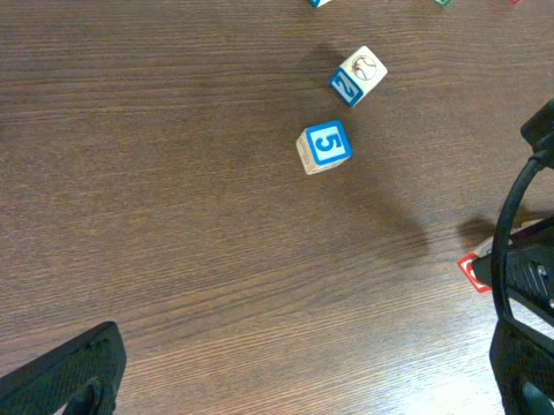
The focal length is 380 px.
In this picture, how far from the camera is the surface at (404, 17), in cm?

34.4 centimetres.

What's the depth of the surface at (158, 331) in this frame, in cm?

27.2 centimetres.

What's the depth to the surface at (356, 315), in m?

0.297 metres.

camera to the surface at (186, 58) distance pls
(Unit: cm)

30.3 centimetres.

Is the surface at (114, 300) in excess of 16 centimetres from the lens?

Yes.

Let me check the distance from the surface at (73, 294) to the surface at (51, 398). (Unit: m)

0.217 metres.

